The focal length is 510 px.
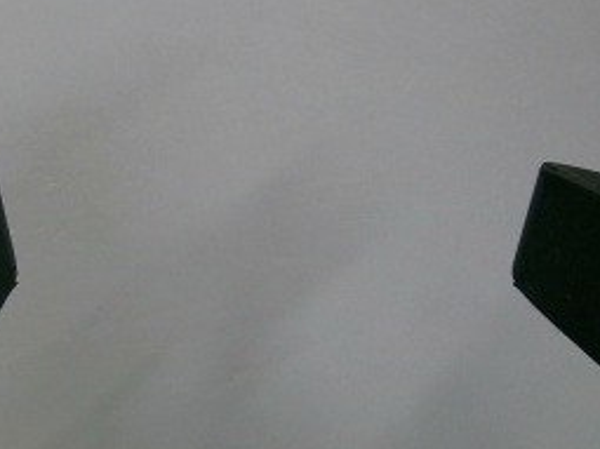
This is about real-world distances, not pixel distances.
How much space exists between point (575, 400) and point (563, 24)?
0.178m

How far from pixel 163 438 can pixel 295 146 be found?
11.8cm

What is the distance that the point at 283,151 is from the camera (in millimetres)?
205

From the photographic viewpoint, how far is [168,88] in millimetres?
206

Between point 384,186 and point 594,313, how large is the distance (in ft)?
0.429

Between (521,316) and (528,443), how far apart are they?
0.142 feet

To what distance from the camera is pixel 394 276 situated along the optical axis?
0.193 m

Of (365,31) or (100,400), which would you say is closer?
(100,400)

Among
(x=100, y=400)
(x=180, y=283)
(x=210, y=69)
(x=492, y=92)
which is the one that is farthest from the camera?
(x=492, y=92)

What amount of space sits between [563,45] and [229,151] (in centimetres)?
17.2

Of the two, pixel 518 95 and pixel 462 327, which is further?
pixel 518 95

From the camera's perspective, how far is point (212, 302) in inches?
6.87

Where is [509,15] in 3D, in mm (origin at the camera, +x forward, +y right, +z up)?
(260, 99, 101)

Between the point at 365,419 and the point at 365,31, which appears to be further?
the point at 365,31

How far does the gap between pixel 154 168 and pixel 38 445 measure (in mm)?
102

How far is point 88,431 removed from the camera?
15.0 cm

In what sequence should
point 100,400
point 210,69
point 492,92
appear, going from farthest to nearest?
1. point 492,92
2. point 210,69
3. point 100,400

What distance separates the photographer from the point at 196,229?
0.604ft

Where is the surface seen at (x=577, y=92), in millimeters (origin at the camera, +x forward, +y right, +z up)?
(248, 124, 60)

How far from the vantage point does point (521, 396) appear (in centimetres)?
18.5

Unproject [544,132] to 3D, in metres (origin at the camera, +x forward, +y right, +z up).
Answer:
(0.235, 0.104, 0.040)

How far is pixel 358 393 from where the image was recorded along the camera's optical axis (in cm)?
17.3

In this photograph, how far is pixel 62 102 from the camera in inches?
7.63
